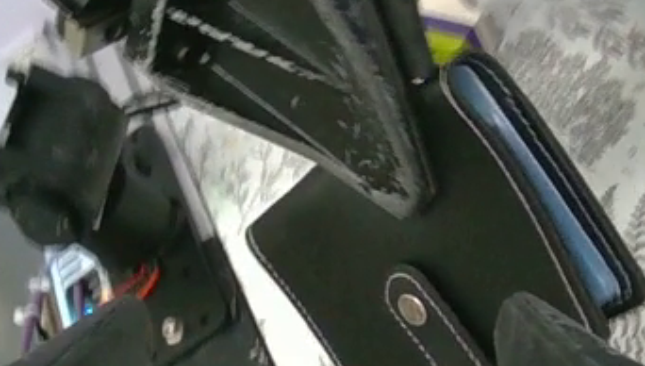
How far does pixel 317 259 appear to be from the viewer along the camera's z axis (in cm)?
24.1

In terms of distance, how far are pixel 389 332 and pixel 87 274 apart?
1.298ft

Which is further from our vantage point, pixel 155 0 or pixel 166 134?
pixel 166 134

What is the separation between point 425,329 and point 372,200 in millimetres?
37

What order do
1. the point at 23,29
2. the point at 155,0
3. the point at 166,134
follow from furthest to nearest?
the point at 23,29 → the point at 166,134 → the point at 155,0

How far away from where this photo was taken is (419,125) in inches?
7.95

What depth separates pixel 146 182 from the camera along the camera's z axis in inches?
21.10

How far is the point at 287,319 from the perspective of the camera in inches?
18.99

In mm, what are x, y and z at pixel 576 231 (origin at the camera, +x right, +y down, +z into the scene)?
(58, 11, 185)

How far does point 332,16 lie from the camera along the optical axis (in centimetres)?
18.7

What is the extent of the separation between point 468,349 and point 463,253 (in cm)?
2.5

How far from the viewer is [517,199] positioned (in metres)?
0.19

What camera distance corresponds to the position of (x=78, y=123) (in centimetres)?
45.8

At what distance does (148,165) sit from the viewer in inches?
23.51

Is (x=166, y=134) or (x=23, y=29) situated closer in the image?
(x=166, y=134)

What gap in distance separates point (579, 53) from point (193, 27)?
330 millimetres

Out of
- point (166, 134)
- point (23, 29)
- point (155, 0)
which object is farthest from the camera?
point (23, 29)

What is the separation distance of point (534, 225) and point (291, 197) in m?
0.08

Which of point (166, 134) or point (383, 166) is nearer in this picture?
point (383, 166)

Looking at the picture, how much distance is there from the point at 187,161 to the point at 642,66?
0.31m

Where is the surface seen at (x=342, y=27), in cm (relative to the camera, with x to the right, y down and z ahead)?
(0.5, -3.6, 18.9)

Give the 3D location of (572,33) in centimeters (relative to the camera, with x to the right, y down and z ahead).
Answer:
(15.1, -9.0, 49.3)

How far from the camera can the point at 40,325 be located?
1.871 ft
